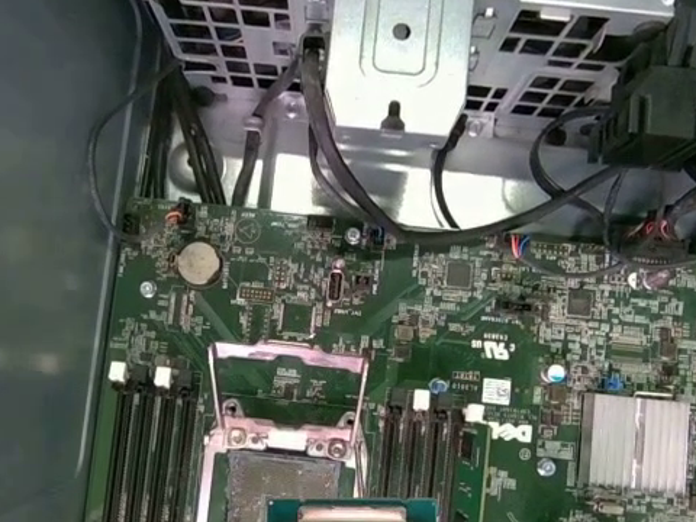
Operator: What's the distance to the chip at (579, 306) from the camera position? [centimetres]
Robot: ~27.1 centimetres.
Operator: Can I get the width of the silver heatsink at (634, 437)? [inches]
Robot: ~1.8 inches.
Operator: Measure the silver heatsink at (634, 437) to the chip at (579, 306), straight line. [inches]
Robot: ~2.5 inches.
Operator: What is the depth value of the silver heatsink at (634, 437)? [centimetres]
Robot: ~25.6 centimetres.
